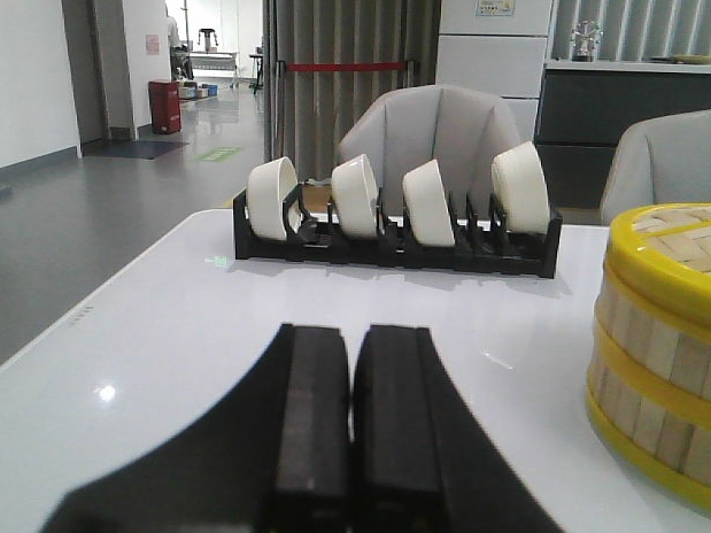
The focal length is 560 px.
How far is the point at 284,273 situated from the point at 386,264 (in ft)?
0.424

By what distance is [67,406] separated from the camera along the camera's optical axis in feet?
1.443

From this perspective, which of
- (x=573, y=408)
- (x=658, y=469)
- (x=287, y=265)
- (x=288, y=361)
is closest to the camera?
(x=288, y=361)

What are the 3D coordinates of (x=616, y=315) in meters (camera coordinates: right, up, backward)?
(0.179, -0.033, -0.392)

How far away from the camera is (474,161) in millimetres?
1493

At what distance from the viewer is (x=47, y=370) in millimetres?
483

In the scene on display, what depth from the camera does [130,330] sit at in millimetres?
552

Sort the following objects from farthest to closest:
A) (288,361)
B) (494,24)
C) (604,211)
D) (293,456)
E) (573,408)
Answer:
(494,24) > (604,211) > (573,408) > (288,361) > (293,456)

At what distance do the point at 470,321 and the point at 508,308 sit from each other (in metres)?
0.058

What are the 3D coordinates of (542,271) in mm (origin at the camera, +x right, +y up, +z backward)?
(229, -6, -694)

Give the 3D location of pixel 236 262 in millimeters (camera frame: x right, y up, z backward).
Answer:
(-153, 5, -719)

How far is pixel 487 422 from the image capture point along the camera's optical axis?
0.436m

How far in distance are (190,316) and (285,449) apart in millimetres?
522

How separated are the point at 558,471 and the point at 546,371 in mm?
128

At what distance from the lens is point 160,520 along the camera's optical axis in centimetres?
6.8

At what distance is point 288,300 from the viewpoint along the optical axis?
2.044 feet

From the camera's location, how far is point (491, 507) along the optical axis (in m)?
0.076

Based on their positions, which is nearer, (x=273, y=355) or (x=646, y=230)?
(x=273, y=355)

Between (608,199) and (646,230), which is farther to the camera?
(608,199)

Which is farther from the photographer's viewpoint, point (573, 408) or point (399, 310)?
point (399, 310)

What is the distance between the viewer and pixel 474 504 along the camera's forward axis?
3.02 inches

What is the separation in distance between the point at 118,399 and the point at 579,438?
351mm

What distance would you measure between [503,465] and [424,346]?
0.034 meters
